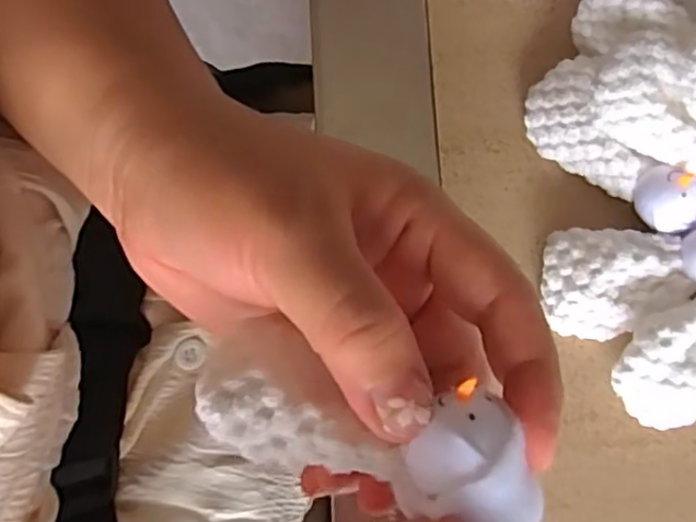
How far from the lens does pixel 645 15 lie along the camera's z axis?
0.222 meters

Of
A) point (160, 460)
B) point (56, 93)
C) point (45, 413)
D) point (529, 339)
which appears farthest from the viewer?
point (160, 460)

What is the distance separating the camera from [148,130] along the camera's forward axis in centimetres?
18.2

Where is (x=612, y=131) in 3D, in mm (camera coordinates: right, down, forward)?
(95, -47, 223)

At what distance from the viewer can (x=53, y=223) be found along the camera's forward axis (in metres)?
0.265

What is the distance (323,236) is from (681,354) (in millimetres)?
143

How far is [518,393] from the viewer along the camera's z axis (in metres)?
0.153

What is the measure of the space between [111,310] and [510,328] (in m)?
0.188

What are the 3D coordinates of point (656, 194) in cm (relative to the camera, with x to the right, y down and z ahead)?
(11.3, -2.4, 22.6)

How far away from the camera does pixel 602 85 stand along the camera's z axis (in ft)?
0.715

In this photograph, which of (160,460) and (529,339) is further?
(160,460)

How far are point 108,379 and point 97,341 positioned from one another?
1.7 centimetres

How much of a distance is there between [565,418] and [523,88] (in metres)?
0.135

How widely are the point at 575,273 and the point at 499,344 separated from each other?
87 mm

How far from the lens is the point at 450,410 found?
14.8 centimetres

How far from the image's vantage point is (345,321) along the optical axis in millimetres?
146

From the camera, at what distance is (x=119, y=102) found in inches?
7.56

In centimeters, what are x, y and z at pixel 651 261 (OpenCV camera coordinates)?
(11.1, 0.0, 22.7)

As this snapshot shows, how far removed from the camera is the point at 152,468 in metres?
0.297

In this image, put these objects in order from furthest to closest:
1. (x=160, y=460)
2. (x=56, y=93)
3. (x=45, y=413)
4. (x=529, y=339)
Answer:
(x=160, y=460) > (x=45, y=413) > (x=56, y=93) > (x=529, y=339)

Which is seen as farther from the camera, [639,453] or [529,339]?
[639,453]

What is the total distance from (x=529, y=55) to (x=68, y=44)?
16.9 cm
